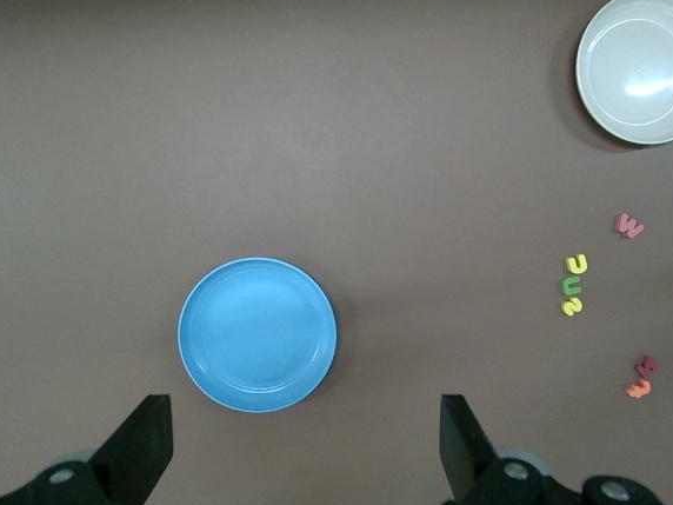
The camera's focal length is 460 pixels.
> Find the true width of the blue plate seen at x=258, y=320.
I'd estimate 19.7 centimeters.
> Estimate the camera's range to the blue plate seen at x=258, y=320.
Close to 59.0 centimeters.
